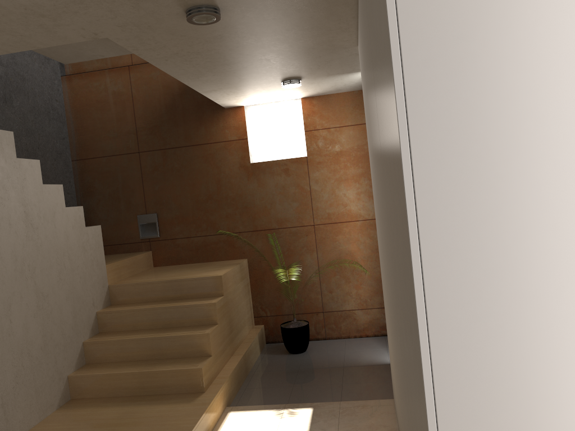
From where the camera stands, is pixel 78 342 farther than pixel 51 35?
Yes

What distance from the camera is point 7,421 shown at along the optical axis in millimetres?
3076

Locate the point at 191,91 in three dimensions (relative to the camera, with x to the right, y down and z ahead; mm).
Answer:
(-1018, -1309, 5265)

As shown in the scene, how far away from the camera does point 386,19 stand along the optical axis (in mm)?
1118

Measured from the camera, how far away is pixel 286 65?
3772 millimetres

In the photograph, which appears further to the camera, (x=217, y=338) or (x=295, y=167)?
(x=295, y=167)

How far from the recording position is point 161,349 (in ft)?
12.7

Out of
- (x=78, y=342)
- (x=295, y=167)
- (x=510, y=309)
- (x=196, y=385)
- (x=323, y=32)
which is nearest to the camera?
(x=510, y=309)

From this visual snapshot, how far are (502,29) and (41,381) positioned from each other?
3554 mm

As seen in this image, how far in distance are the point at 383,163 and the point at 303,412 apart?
91.2 inches

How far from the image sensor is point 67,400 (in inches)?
145

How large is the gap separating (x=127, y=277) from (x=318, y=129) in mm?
2398

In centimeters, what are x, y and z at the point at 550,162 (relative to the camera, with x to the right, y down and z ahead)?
(56, -11, 106)

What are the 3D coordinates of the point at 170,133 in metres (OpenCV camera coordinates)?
(-1.25, -0.87, 5.32)

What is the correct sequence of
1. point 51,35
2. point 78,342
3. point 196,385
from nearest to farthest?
point 51,35
point 196,385
point 78,342

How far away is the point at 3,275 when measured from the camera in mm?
3176

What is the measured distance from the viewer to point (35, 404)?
3349mm

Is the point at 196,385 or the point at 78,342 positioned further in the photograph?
the point at 78,342

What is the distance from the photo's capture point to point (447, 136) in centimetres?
109

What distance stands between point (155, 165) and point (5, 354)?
267cm

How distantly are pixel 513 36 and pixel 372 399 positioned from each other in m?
3.11

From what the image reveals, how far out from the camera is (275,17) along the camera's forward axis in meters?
2.73

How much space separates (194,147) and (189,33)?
2525 millimetres
